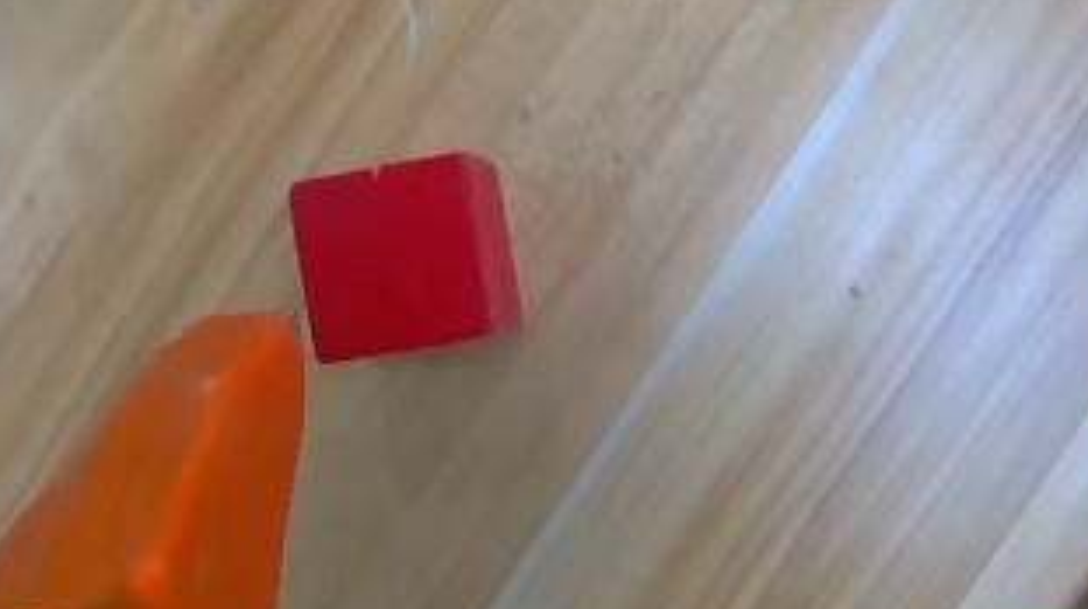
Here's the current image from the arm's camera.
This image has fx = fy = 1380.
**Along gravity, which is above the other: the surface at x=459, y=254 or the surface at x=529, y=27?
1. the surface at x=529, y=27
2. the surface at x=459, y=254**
2

